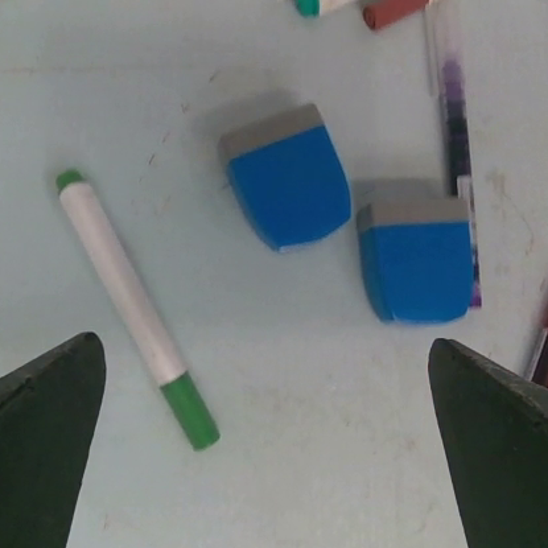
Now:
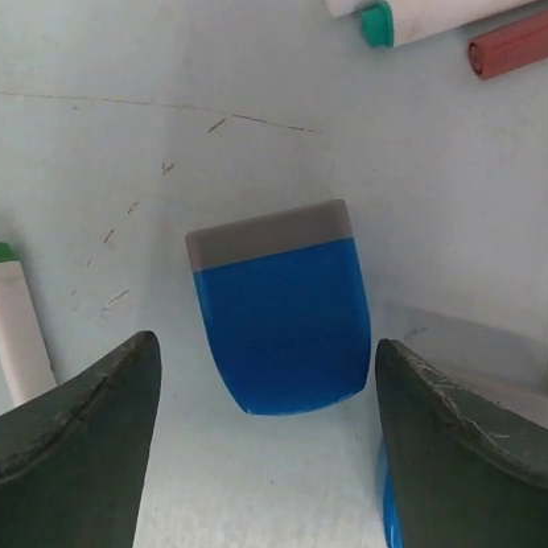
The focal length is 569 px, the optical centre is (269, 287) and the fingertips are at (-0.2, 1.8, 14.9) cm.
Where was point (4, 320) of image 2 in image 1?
[92, 224]
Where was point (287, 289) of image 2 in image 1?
[291, 160]
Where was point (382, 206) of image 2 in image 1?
[330, 111]
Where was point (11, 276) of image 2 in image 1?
[89, 193]
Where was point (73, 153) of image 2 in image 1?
[114, 106]
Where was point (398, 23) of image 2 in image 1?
out of view
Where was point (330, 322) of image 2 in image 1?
[320, 177]
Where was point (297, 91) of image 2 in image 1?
[263, 49]
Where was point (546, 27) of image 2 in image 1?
out of view
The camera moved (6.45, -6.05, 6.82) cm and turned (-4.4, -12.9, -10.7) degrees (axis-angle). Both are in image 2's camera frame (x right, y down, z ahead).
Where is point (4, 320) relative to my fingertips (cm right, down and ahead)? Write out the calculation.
Match in image 1: (92, 224)
Lens distortion: small
Without the rotation = (92, 224) rotated by (4.4, 12.9, 10.7) degrees = (242, 163)
Disparity in x = 242 - 4 = 238 px
Pixels from centre = 242 - 269 = -27 px
Depth = (focal length * move right - pixels from centre * move ahead) / disparity = (569 * 6.45 - (-27) * 6.82) / 238 = (3670.05 - (-184.14)) / 238 = 3854.19 / 238 = 16.2 cm
Right of the camera = (x - centre x) * depth / focal length = (4 - 269) * 16.2 / 569 = -7.5 cm
Down from the camera = (y - centre y) * depth / focal length = (320 - 287) * 16.2 / 569 = 0.9 cm
Offset = (right, down, depth) - fingertips = (-7.5, 0.9, 16.2) - (-0.2, 1.8, 14.9) = (-7.3, -0.9, 1.3) cm
Between the fingers? no
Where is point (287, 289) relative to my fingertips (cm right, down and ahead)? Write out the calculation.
Match in image 1: (291, 160)
Lens distortion: small
Without the rotation = (291, 160) rotated by (4.4, 12.9, 10.7) degrees = (453, 126)
Disparity in x = 453 - 287 = 166 px
Pixels from centre = 453 - 269 = 184 px
Depth = (focal length * move right - pixels from centre * move ahead) / disparity = (569 * 6.45 - 184 * 6.82) / 166 = (3670.05 - 1254.88) / 166 = 2415.17 / 166 = 14.5 cm
Right of the camera = (x - centre x) * depth / focal length = (287 - 269) * 14.5 / 569 = 0.5 cm
Down from the camera = (y - centre y) * depth / focal length = (289 - 287) * 14.5 / 569 = 0.1 cm
Offset = (right, down, depth) - fingertips = (0.5, 0.1, 14.5) - (-0.2, 1.8, 14.9) = (0.7, -1.7, -0.4) cm
Between the fingers? maybe
